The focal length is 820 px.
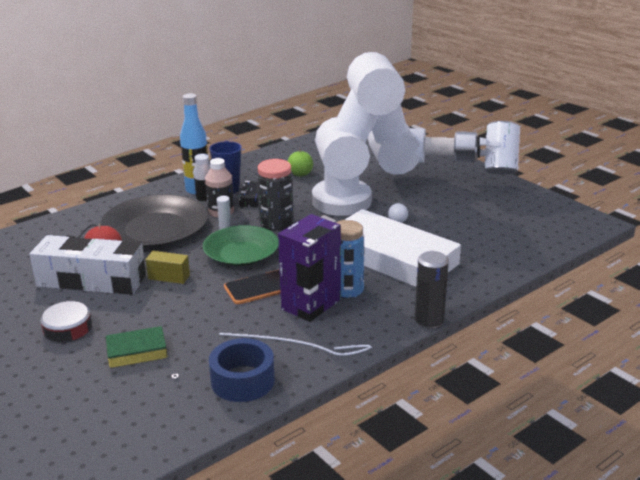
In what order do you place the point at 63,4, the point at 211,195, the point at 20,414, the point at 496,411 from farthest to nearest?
the point at 63,4
the point at 496,411
the point at 211,195
the point at 20,414

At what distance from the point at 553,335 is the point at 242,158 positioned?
4.624 ft

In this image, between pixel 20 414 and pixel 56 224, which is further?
pixel 56 224

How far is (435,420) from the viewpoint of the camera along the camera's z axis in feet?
8.321

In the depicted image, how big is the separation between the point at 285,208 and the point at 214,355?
50.8 cm

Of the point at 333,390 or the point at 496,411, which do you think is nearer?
the point at 333,390

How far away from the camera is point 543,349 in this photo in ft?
9.317

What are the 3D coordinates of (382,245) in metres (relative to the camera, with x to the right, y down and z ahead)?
(0.124, 0.011, 1.626)

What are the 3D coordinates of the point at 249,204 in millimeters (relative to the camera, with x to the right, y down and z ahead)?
(-160, -81, 1871)

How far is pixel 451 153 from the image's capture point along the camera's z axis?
1.889m

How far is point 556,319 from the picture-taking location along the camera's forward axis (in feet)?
9.820

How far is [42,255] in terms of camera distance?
5.098ft

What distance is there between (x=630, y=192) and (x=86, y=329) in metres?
3.093

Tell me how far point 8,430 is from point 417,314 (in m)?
0.697

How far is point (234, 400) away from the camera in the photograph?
4.248 feet

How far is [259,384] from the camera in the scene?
4.236 feet

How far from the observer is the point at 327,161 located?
1.767 meters
